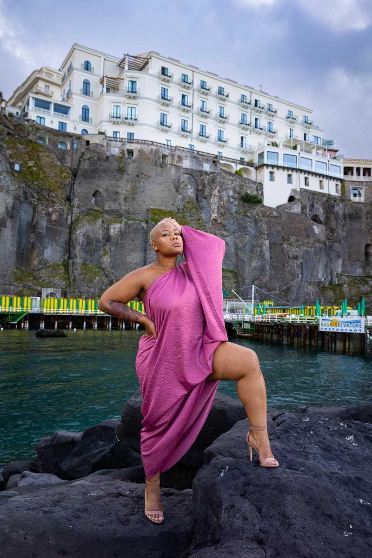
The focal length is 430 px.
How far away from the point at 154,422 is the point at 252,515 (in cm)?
98

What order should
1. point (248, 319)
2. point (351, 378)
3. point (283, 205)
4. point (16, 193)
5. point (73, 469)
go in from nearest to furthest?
point (73, 469) → point (351, 378) → point (248, 319) → point (16, 193) → point (283, 205)

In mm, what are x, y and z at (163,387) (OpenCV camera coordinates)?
(-165, 796, 3117)

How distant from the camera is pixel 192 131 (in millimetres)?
60906

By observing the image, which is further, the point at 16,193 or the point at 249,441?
the point at 16,193

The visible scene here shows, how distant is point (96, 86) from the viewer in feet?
188

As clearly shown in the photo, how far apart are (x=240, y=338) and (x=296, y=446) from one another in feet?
116

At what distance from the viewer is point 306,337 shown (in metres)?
37.0

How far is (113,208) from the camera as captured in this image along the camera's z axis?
2115 inches

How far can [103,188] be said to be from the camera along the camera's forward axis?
53.7 m

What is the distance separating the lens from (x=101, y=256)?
167 feet

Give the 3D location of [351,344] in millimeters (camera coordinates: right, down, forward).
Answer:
(13712, 5404, 35156)

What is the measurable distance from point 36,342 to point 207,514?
2602 cm

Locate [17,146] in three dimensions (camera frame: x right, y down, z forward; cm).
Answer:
(-1964, -1551, 4966)

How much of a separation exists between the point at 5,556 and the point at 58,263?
160 ft

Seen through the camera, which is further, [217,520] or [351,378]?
[351,378]

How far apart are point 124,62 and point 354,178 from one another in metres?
40.8

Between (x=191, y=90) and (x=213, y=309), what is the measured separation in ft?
212

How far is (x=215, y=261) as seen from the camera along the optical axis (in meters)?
3.36

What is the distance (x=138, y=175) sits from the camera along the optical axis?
54.7 m

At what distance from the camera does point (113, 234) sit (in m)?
51.8

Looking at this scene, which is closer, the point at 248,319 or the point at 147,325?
the point at 147,325

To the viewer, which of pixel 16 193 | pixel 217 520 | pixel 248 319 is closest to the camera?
pixel 217 520
